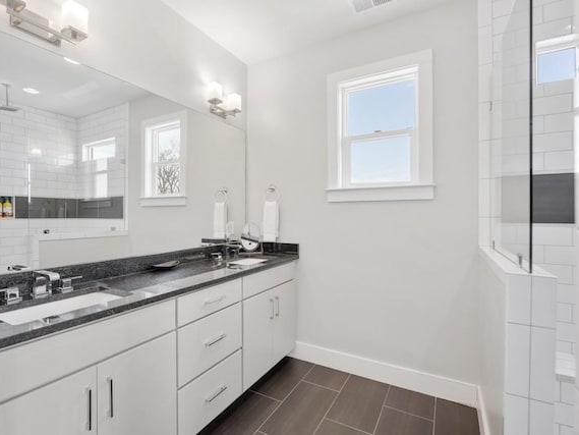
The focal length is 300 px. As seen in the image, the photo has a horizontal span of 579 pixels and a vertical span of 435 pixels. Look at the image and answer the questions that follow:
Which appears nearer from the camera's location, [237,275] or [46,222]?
[46,222]

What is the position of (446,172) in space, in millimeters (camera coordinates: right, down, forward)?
(1073, -307, 2073)

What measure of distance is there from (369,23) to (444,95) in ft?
2.64

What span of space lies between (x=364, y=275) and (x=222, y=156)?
1.57 m

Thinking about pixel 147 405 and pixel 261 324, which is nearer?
pixel 147 405

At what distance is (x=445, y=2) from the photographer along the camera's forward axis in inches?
80.8

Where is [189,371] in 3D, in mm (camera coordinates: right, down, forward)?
(-513, 790, 1527)

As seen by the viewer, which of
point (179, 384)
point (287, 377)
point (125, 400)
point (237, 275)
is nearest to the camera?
point (125, 400)

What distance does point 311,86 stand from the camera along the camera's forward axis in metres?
2.56

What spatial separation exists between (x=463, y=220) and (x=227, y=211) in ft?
6.02

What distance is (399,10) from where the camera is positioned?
7.02ft

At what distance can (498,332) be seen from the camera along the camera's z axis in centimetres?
127

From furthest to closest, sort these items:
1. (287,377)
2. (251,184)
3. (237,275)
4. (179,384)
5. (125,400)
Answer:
1. (251,184)
2. (287,377)
3. (237,275)
4. (179,384)
5. (125,400)

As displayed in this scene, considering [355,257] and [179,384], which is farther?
[355,257]

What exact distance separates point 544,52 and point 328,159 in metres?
1.42

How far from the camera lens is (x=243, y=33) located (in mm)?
2396

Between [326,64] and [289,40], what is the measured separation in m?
0.36

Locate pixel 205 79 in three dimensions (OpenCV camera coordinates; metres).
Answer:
(-0.70, -1.13, 2.45)

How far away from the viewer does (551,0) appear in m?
1.29

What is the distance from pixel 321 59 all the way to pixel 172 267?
2040mm

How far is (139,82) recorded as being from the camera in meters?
1.92

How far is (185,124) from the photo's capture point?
7.46 ft

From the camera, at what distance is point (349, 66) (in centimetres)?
241
